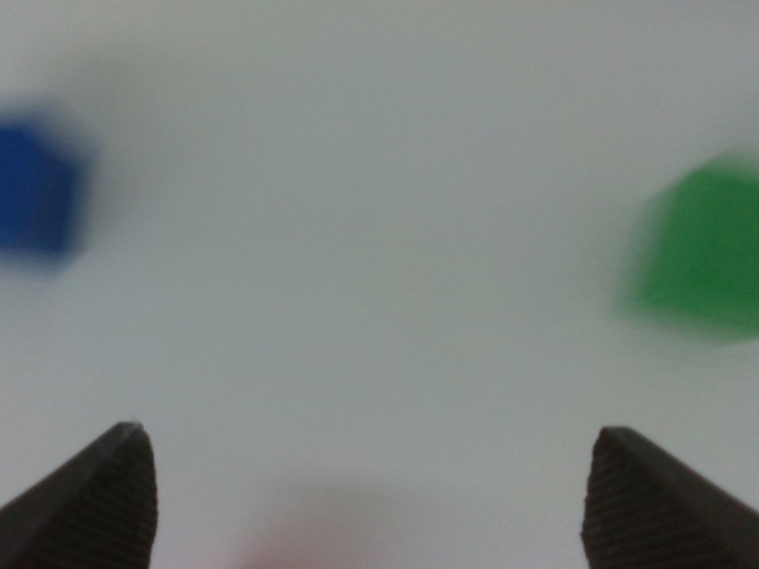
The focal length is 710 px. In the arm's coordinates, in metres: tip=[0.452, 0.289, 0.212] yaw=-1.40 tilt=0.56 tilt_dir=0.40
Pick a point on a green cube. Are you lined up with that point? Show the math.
Green cube: pixel (740, 223)
Where the gripper would land: (412, 444)
Gap right in the picture ≈ 0.118 m
Gap up in the picture ≈ 0.080 m
Picture right, in the arm's axes = (cos(yaw), sin(yaw)) = (cos(-1.40), sin(-1.40)) = (0.170, -0.985)
Picture up, in the arm's axes = (-sin(yaw), cos(yaw)) = (0.985, 0.170)
Move = gap right * picture right + gap up * picture up = 0.118 * (0.170, -0.985) + 0.080 * (0.985, 0.170) = (0.099, -0.103) m
Goal = tip + move = (0.452, 0.289) + (0.099, -0.103) = (0.551, 0.186) m
Length of the move = sqrt(0.099^2 + (-0.103)^2) = 0.143 m
Lined up (within 0.02 m)? 0.143 >= 0.02, so no
